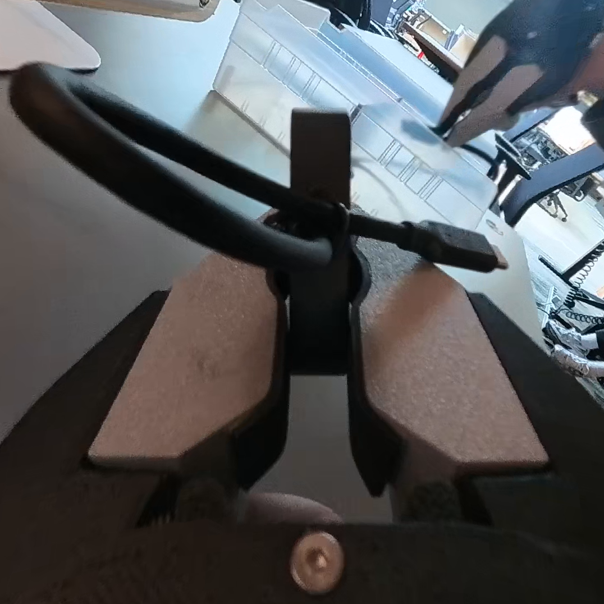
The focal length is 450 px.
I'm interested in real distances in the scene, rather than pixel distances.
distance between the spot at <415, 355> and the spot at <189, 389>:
3.9cm
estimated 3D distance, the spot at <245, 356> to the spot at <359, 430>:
2.3cm
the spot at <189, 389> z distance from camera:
7.7cm
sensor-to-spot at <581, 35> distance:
31.4cm
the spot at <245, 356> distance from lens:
8.2cm
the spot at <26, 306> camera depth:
18.4cm
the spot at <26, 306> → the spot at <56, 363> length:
2.8cm
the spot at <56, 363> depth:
17.8cm
